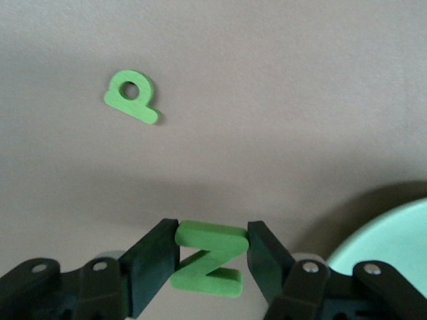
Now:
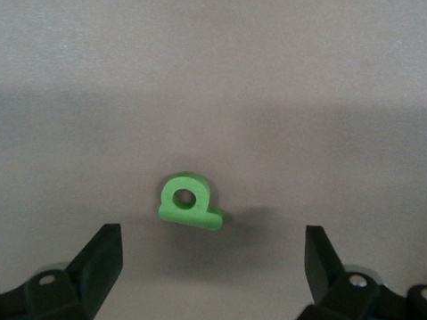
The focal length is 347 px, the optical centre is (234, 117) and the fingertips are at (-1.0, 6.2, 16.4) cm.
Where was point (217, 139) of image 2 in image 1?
[170, 48]
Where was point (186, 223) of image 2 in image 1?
[125, 111]
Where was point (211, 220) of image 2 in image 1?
[148, 114]
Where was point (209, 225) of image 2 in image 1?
[144, 117]
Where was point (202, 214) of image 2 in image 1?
[141, 107]
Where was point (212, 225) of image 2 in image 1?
[147, 118]
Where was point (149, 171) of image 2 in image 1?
[105, 62]
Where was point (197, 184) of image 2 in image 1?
[143, 80]
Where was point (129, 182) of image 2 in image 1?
[85, 66]
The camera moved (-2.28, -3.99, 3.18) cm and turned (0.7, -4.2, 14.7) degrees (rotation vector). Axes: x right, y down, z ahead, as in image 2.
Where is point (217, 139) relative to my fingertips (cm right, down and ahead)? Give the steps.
In image 1: (170, 48)
Lens distortion: small
Corrected for the turn = (170, 48) rotated by (-0.7, 4.2, -14.7) degrees = (181, 68)
Shift in y = 68 - 139 = -71 px
Pixels from centre = 68 - 117 = -49 px
Depth = (focal length * move down - pixels from centre * move ahead) / shift = (347 * (-3.99) - (-49) * 3.18) / (-71) = (-1384.53 - (-155.82)) / (-71) = -1228.71 / (-71) = 17.3 cm
Right of the camera = (x - centre x) * depth / focal length = (217 - 234) * 17.3 / 347 = -0.8 cm
Down from the camera = (y - centre y) * depth / focal length = (139 - 117) * 17.3 / 347 = 1.1 cm
From the fingertips = (right, down, depth) - fingertips = (-0.8, 1.1, 17.3) - (-1.0, 6.2, 16.4) = (0.2, -5.1, 0.9) cm
Between the fingers? no
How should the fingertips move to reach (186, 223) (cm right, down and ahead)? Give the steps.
In image 1: (125, 111)
Lens distortion: small
Corrected for the turn = (125, 111) rotated by (-0.7, 4.2, -14.7) degrees = (155, 139)
Shift in y = 139 - 223 = -84 px
Pixels from centre = 139 - 117 = 22 px
Depth = (focal length * move down - pixels from centre * move ahead) / shift = (347 * (-3.99) - 22 * 3.18) / (-84) = (-1384.53 - 69.96) / (-84) = -1454.49 / (-84) = 17.3 cm
Right of the camera = (x - centre x) * depth / focal length = (186 - 234) * 17.3 / 347 = -2.4 cm
Down from the camera = (y - centre y) * depth / focal length = (223 - 117) * 17.3 / 347 = 5.3 cm
From the fingertips = (right, down, depth) - fingertips = (-2.4, 5.3, 17.3) - (-1.0, 6.2, 16.4) = (-1.4, -0.9, 0.9) cm
Between the fingers? maybe
